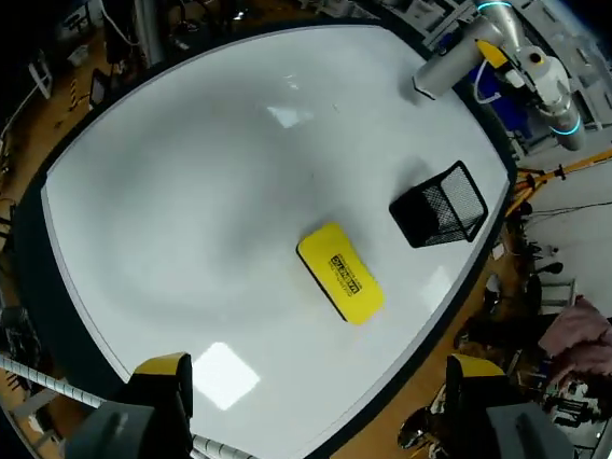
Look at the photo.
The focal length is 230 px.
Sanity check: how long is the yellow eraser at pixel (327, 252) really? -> 4.3 inches
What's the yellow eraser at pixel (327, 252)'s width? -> 2.0 inches
